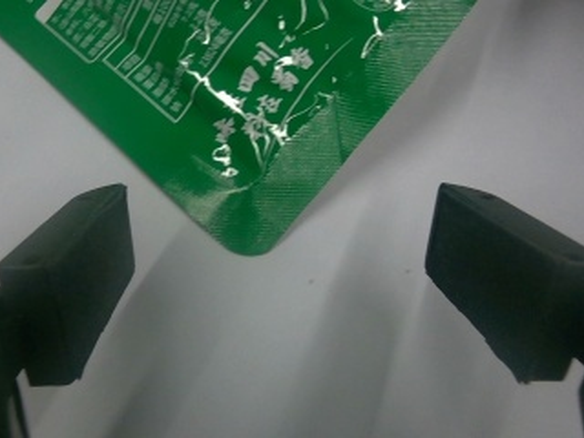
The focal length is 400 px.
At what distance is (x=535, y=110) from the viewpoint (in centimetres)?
17.4

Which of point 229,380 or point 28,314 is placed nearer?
point 28,314

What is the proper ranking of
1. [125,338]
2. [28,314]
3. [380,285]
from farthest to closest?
1. [380,285]
2. [125,338]
3. [28,314]

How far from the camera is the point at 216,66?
12.4cm

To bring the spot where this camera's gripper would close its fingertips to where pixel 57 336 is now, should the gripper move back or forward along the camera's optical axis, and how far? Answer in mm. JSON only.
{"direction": "back", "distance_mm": 46}

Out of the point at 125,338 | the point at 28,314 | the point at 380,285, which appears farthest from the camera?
the point at 380,285

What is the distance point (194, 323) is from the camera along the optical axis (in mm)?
103

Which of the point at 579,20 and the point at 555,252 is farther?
the point at 579,20

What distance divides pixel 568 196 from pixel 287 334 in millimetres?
117

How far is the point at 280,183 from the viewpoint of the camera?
0.391 feet

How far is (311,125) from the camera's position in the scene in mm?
120

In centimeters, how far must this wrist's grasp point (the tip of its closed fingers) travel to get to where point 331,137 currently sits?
2.9

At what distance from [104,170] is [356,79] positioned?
0.271 ft

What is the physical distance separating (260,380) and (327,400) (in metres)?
0.018

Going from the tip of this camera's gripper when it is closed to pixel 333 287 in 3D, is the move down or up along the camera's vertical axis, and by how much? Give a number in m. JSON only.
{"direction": "down", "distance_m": 0.024}

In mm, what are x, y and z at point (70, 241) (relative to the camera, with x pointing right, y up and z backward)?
(-39, -4, -66)

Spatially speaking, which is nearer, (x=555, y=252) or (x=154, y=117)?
(x=555, y=252)

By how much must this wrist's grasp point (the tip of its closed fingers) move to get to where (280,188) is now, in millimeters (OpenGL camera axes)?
(2, 4, -12)

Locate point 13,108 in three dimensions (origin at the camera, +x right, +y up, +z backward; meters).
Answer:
(-0.094, 0.037, -0.125)

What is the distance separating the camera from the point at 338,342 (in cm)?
10.8

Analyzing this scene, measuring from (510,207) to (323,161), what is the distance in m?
0.051

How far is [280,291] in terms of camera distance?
0.112 metres

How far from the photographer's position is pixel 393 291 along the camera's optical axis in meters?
0.119

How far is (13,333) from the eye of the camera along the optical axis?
0.195 feet

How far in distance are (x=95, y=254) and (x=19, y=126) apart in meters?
0.080

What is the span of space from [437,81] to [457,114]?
19mm

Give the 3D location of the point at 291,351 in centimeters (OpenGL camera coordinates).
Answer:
(0.0, -3.5, -10.4)
